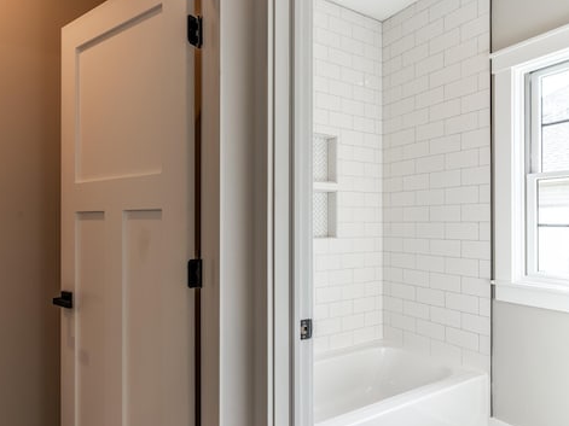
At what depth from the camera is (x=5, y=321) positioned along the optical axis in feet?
5.69

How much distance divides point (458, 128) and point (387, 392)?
1839 millimetres

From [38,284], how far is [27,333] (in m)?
0.21

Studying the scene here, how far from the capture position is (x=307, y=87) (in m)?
1.13

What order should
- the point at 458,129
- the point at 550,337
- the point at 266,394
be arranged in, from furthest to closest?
the point at 458,129 > the point at 550,337 > the point at 266,394

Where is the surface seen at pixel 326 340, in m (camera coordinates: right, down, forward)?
(0.29, 0.89, 2.91)

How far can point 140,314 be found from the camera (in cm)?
134

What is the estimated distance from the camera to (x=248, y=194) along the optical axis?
1108 millimetres

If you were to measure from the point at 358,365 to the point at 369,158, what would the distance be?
149 centimetres

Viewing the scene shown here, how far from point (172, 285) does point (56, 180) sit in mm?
1002

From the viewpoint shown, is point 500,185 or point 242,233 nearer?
point 242,233

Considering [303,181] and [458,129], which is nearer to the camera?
[303,181]

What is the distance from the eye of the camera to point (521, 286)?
2.35 meters

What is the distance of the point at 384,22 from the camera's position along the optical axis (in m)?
3.20

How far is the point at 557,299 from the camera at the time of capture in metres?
2.20

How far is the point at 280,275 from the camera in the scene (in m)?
1.07

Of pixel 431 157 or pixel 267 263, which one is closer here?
pixel 267 263

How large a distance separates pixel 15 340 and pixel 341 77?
8.14 feet

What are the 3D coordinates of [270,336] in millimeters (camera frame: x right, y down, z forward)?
(-37, 311, 1052)

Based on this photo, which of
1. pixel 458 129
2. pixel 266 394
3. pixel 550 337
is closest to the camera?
pixel 266 394

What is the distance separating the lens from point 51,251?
1840 mm

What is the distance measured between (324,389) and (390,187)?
1.51m

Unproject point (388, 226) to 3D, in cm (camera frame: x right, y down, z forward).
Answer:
(78, 10, 317)
